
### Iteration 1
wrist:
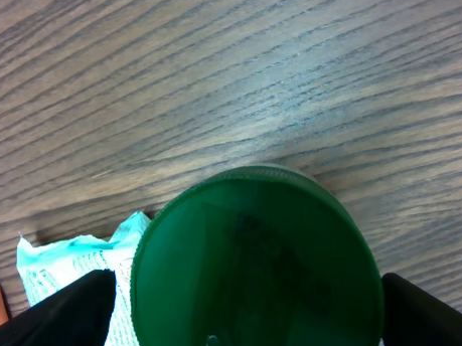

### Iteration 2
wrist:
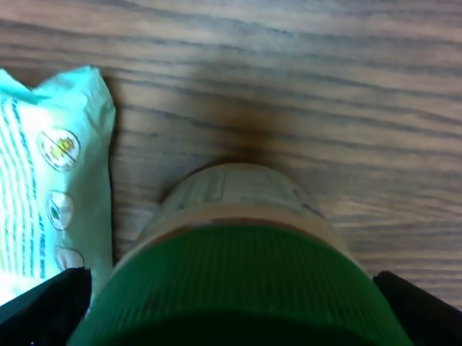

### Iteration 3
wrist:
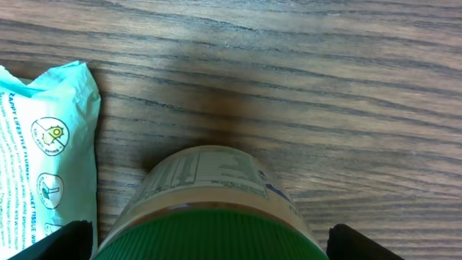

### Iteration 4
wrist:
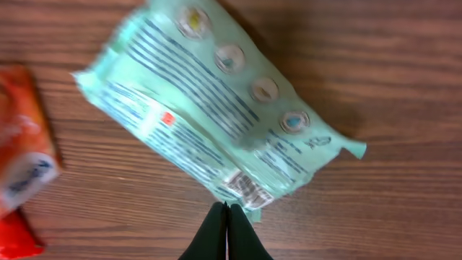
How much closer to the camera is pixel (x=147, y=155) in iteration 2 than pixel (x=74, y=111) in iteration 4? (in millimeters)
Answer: 23mm
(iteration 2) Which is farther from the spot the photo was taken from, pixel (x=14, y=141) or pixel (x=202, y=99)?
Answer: pixel (x=202, y=99)

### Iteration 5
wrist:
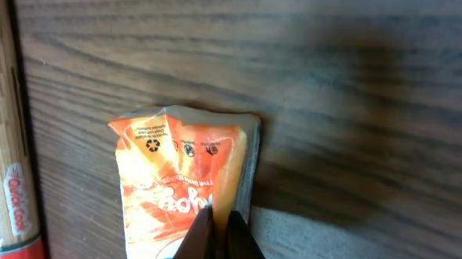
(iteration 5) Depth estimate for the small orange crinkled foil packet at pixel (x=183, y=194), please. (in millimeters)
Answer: 105mm
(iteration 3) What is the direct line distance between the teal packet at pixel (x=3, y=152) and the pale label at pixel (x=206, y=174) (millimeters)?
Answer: 71mm

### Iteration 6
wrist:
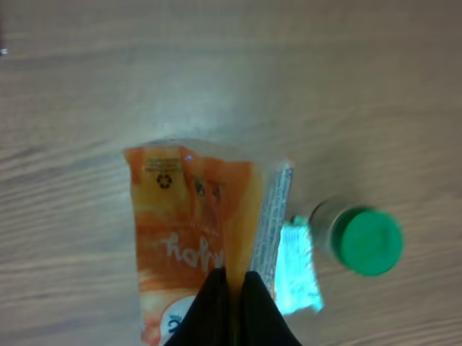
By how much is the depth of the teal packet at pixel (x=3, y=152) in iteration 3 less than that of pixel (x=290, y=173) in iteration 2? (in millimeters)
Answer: 27mm
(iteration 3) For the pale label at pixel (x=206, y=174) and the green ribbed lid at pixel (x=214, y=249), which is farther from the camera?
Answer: the pale label
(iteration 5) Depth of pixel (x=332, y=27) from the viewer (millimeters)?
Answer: 79mm
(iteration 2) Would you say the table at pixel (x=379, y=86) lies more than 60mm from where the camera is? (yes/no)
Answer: yes
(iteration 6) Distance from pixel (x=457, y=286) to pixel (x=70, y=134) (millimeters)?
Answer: 516mm
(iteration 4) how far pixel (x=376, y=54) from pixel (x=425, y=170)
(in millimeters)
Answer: 72mm
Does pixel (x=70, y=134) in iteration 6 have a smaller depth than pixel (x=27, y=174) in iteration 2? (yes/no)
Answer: no
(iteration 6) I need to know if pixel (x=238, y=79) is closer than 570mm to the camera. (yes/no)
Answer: yes
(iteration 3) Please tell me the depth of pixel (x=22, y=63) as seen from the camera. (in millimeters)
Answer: 110mm
